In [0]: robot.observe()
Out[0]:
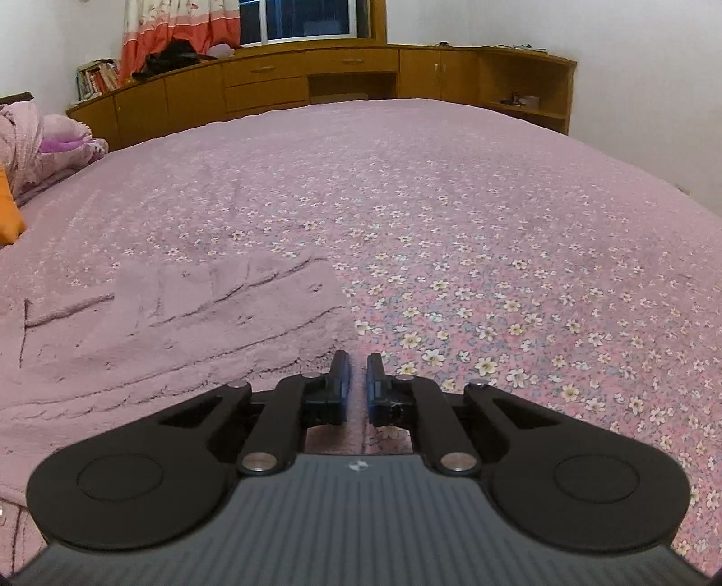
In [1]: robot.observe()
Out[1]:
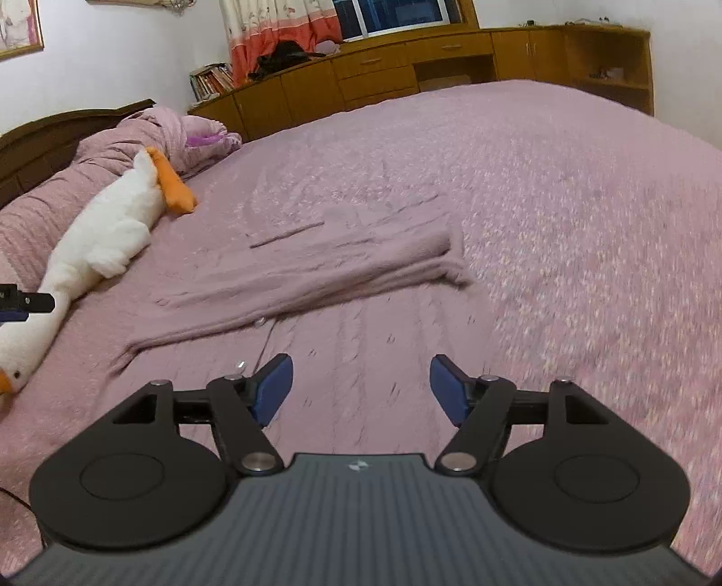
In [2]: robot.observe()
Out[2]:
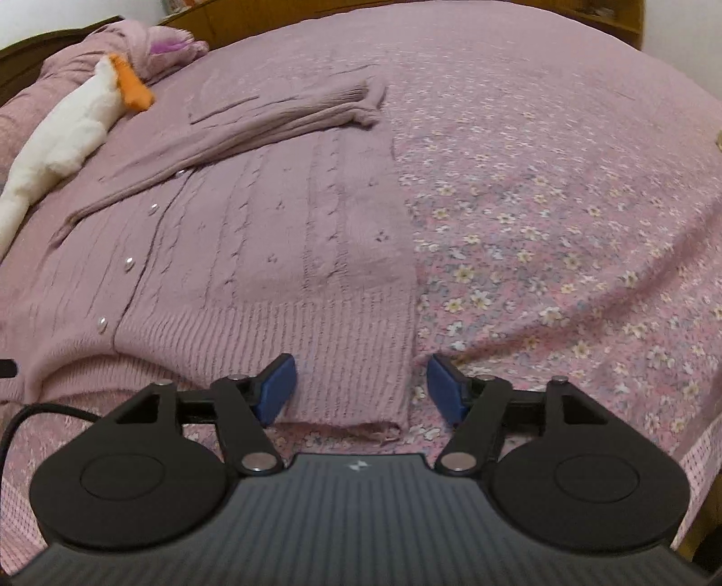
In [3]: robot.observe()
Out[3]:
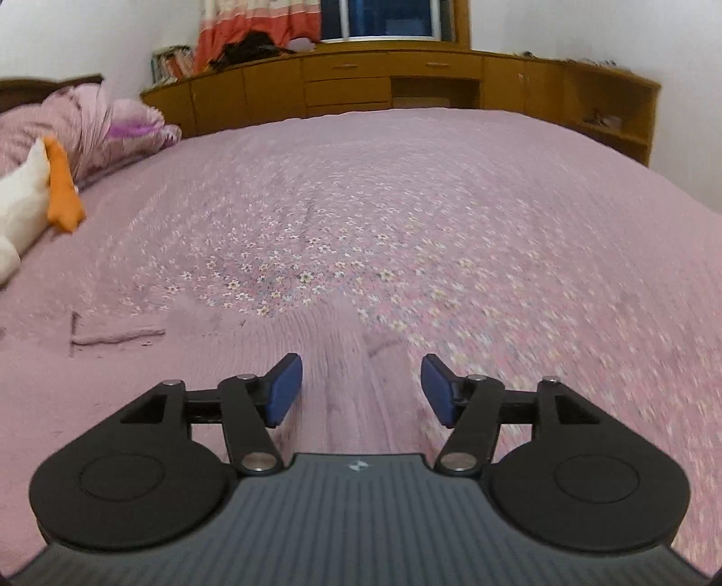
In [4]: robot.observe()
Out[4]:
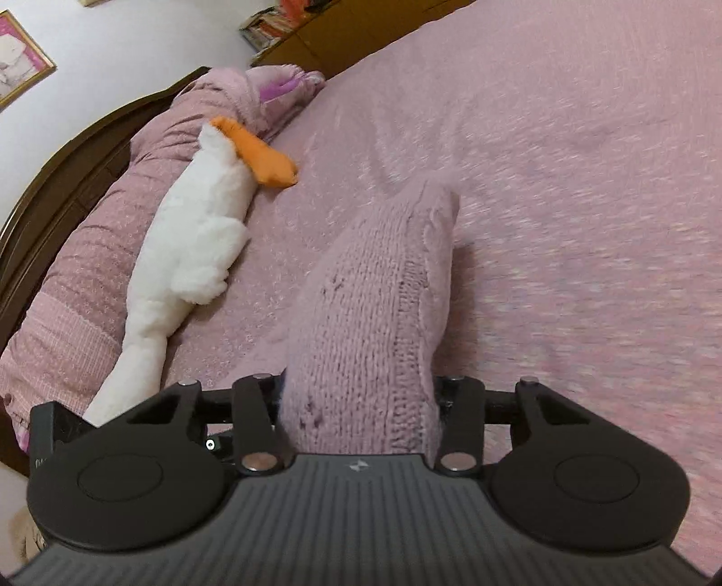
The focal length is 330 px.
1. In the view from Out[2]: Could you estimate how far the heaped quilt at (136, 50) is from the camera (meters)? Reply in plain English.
The camera's distance to the heaped quilt at (136, 50) comes out to 0.867 meters.
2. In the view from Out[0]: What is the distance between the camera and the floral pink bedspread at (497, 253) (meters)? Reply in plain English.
The image puts the floral pink bedspread at (497, 253) at a depth of 0.260 meters.
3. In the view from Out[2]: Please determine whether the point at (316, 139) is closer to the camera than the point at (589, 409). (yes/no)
No.
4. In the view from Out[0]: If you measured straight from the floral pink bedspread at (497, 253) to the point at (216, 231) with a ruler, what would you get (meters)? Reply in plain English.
Between the floral pink bedspread at (497, 253) and the point at (216, 231), the distance is 0.269 meters.
